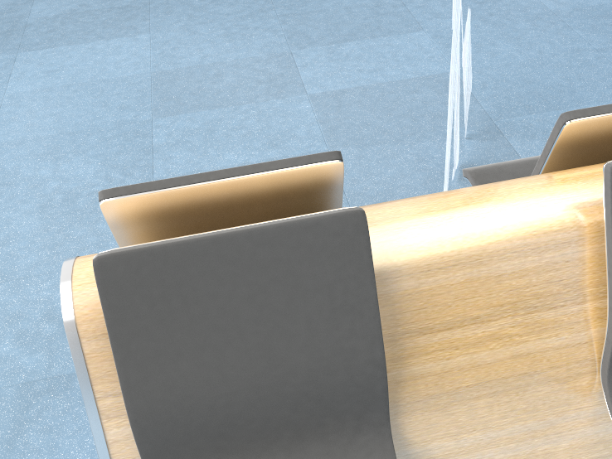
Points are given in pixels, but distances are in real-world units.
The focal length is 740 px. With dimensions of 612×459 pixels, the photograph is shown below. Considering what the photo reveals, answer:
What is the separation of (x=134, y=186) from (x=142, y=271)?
22 centimetres

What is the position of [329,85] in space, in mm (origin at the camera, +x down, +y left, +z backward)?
(-698, -115, -3541)

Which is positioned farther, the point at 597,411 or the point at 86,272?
the point at 597,411

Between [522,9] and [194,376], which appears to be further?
[522,9]

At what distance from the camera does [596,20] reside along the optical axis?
386 centimetres

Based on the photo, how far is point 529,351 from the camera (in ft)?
5.06

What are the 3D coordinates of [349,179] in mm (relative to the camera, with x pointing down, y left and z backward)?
(-201, -174, -2929)

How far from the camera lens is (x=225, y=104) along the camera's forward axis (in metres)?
3.48

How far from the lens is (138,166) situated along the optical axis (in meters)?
3.13

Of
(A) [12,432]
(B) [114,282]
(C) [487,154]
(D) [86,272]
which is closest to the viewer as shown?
(B) [114,282]

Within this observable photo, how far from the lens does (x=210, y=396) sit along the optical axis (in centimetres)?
139

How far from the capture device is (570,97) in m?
3.27

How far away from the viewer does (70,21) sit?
441 centimetres

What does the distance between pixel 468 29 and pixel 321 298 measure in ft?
5.56

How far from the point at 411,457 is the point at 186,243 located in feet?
2.28

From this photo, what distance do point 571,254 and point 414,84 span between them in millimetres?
2137

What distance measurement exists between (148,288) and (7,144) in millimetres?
2358

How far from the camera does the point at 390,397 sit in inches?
60.2

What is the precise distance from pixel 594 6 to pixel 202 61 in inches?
85.9

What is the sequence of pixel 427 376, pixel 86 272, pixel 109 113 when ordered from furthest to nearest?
1. pixel 109 113
2. pixel 427 376
3. pixel 86 272

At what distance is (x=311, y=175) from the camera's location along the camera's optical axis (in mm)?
1494

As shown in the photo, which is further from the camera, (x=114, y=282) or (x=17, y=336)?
(x=17, y=336)

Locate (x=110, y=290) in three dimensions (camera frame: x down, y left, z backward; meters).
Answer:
(0.11, 0.34, -1.31)
